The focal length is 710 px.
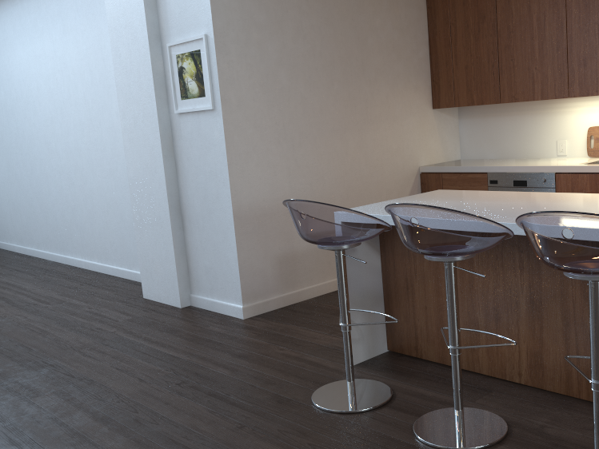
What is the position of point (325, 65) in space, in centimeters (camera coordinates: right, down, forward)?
(20, -122, 541)

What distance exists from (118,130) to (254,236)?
2118mm

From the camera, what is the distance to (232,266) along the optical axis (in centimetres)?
505

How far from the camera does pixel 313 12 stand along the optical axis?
5310mm

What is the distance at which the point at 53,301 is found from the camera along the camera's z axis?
6.15 meters

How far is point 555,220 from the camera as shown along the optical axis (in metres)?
2.25

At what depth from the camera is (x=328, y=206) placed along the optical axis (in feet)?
10.2

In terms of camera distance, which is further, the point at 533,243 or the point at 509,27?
the point at 509,27

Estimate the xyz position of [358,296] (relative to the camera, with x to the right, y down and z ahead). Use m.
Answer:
(0.33, 0.39, 3.90)

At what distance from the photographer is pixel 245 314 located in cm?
504

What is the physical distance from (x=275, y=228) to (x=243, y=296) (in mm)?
550

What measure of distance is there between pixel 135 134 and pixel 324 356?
2.54 meters

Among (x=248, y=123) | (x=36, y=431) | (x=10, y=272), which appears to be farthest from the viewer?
(x=10, y=272)

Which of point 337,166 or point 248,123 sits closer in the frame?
point 248,123

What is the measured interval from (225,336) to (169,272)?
110cm

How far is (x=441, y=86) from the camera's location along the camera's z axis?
6145 millimetres

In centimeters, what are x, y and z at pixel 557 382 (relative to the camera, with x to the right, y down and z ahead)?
(120, 73, 325)

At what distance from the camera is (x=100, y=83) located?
259 inches

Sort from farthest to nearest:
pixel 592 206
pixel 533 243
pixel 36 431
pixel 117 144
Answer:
pixel 117 144, pixel 36 431, pixel 592 206, pixel 533 243

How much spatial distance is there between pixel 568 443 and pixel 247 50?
332 cm

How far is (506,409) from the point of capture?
316cm

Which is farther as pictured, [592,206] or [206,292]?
[206,292]

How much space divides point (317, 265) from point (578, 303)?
262 centimetres
